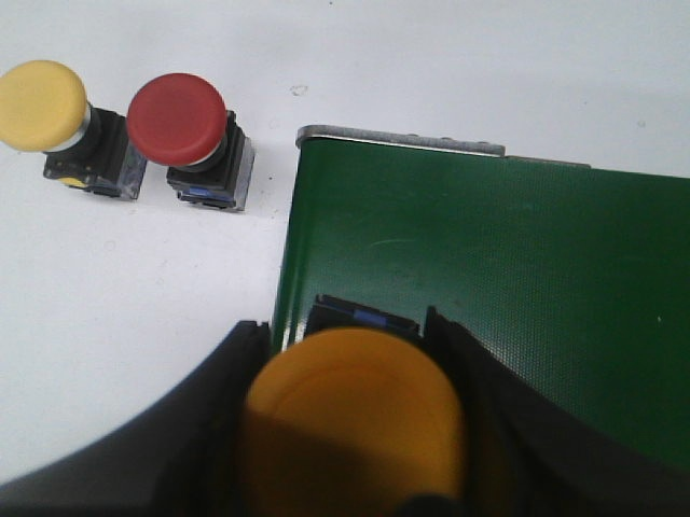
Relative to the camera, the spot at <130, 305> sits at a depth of 10.4 in.
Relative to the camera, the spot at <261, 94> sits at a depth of 11.4 in.
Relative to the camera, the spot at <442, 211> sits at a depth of 7.9 in.
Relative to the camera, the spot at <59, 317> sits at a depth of 10.4 in.
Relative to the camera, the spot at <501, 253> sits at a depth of 7.7 in.
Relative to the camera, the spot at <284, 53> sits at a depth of 11.6 in.
